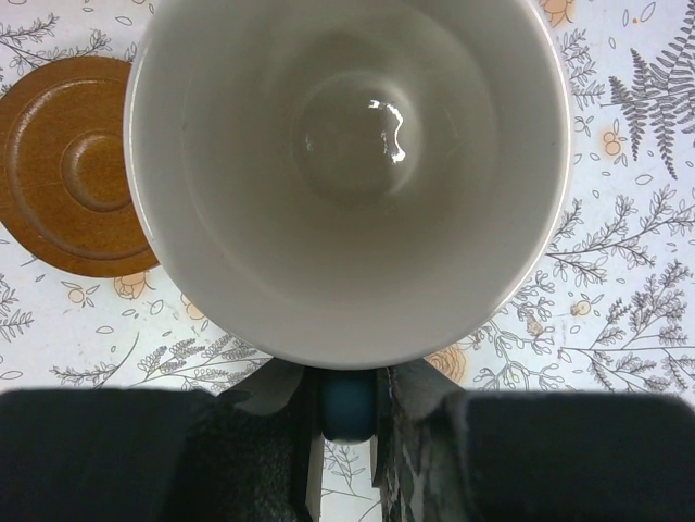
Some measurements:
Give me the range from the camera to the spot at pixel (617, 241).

roughly 24.8 centimeters

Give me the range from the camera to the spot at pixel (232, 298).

roughly 8.8 centimeters

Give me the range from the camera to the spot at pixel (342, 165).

roughly 14.9 centimeters

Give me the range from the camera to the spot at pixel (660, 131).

roughly 24.3 centimeters

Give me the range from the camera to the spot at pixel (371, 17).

roughly 10.6 centimeters

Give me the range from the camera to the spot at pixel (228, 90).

roughly 10.0 centimeters

